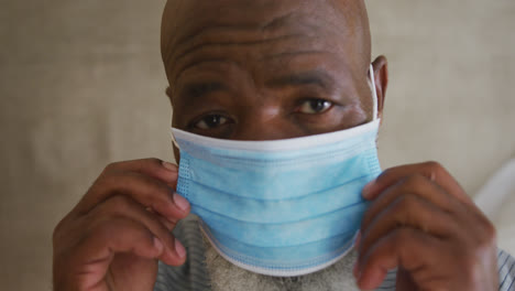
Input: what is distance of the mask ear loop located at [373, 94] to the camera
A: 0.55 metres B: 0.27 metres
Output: A: 0.55 metres
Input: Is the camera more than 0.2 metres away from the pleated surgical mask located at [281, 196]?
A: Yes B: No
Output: A: Yes
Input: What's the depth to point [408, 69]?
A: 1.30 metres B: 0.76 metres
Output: B: 0.76 metres
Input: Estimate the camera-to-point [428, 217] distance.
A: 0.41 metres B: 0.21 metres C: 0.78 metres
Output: A: 0.41 metres
